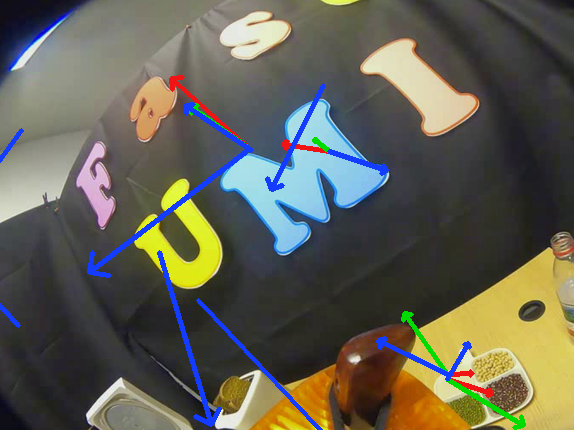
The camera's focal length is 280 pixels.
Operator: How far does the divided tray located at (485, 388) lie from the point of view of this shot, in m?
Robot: 0.249 meters
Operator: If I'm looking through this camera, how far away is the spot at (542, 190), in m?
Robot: 0.418 meters
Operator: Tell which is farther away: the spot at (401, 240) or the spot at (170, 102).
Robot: the spot at (170, 102)
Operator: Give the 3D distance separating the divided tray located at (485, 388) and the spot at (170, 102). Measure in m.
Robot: 1.119 meters
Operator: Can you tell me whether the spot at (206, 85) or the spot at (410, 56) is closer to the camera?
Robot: the spot at (410, 56)
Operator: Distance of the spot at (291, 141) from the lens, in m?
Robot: 0.647 meters
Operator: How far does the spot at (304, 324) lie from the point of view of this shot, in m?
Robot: 0.710 meters
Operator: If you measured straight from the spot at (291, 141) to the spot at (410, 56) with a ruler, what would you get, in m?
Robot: 0.375 meters
